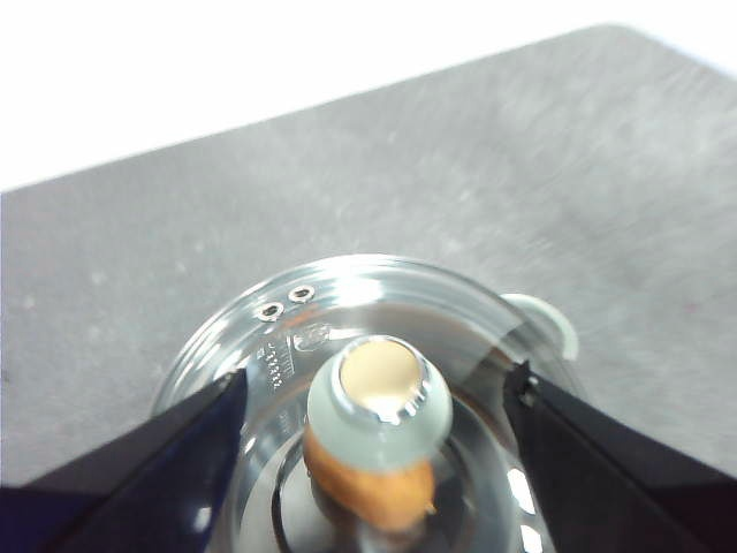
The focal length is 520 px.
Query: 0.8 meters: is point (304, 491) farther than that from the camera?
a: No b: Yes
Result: a
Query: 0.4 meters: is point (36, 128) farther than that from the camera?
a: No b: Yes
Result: b
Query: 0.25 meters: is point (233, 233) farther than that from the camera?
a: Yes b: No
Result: a
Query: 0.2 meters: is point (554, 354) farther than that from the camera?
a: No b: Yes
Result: b
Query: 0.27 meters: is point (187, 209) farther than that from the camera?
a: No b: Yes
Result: b
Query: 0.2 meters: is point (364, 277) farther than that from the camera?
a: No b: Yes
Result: b
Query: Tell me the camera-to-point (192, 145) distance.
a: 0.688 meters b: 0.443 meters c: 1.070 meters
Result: a
